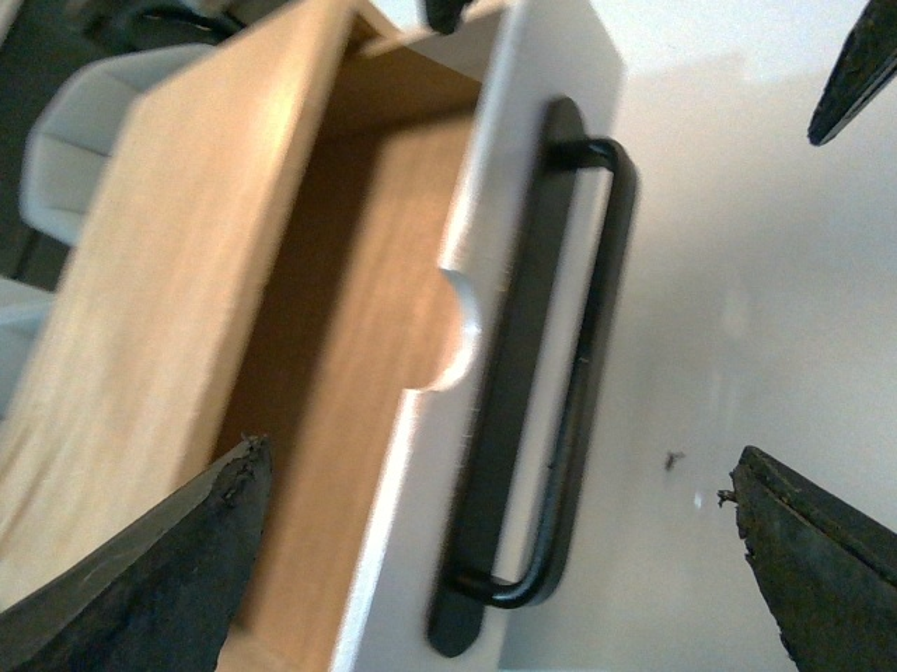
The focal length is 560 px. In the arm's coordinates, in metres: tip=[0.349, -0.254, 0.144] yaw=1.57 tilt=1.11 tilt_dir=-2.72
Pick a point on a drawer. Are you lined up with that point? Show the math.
Drawer: at (344, 231)
Spot straight below the gripper: (561, 483)
Gap right in the image ≈ -0.170 m
Gap up in the image ≈ 0.181 m
Image right, in the arm's axes = (cos(yaw), sin(yaw)) = (cos(1.57), sin(1.57)) = (0.001, 1.000)
Image up, in the arm's axes = (-sin(yaw), cos(yaw)) = (-1.000, 0.001)
Move = gap right × image right + gap up × image up = -0.170 × (0.001, 1.000) + 0.181 × (-1.000, 0.001) = (-0.181, -0.170) m
New position = tip + move = (0.349, -0.254) + (-0.181, -0.170) = (0.168, -0.424) m
Distance to move = √((-0.181)² + (-0.170)²) = 0.248 m
Lined up (within 0.02 m)? 0.248 ≥ 0.02, so no
